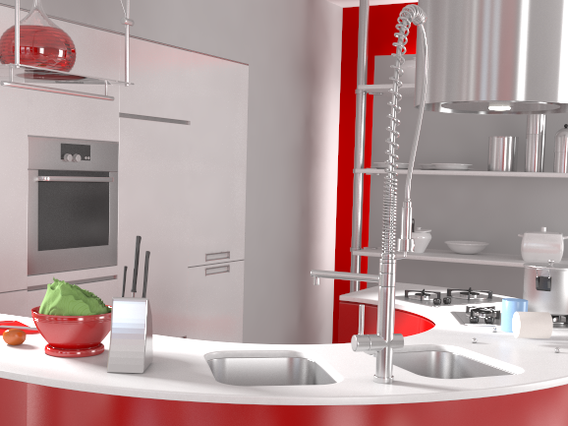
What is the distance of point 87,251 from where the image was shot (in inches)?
159

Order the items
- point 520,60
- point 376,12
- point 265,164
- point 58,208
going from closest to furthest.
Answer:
point 520,60
point 58,208
point 265,164
point 376,12

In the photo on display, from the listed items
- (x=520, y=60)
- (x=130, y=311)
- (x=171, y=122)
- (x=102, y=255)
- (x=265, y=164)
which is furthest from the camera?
(x=265, y=164)

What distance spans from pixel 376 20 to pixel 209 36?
5.87 ft

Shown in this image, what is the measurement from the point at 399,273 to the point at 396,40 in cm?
165

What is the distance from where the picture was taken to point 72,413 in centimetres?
203

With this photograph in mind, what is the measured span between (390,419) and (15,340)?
3.56ft

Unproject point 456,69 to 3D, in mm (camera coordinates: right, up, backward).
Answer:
(607, 504, -3094)

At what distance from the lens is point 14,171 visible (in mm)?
3628

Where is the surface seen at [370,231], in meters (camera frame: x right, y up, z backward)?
(0.60, -0.13, -5.98)

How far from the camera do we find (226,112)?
505 centimetres

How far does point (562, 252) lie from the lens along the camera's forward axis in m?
4.97

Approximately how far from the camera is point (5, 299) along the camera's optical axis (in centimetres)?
361

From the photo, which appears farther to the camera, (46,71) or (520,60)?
(520,60)

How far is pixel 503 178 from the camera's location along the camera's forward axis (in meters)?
5.54

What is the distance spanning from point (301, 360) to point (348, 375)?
0.31 metres

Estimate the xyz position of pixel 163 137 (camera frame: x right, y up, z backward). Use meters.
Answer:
(-0.62, 0.39, -4.53)

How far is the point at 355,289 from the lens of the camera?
18.6 feet

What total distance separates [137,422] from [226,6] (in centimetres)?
345

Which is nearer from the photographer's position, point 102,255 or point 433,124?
point 102,255

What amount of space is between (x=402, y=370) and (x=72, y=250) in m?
2.15

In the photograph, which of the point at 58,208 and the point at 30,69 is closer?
the point at 30,69

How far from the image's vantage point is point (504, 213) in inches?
218
